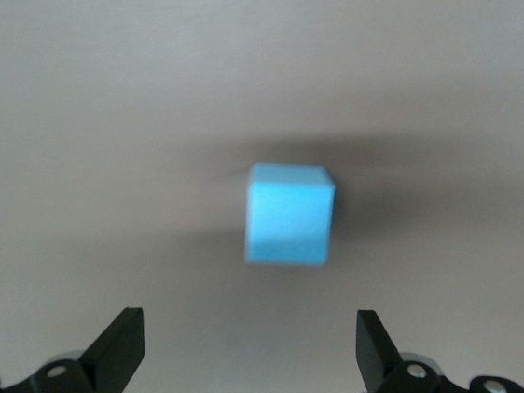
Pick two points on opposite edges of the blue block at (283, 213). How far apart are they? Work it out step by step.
Real span ≈ 5.3 cm
Endpoints: (247, 212), (331, 216)
Span in pixels = √((331 - 247)² + (216 - 212)²) = 84 px
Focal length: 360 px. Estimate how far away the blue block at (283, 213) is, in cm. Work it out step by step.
Distance = focal length × real span / span in pixels = 360 × 5.3 / 84 = 22.7 cm
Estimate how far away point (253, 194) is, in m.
0.22
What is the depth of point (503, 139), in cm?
29.6
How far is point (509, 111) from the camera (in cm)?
28.9
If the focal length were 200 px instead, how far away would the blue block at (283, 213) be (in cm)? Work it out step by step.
Distance = focal length × real span / span in pixels = 200 × 5.3 / 84 = 12.6 cm
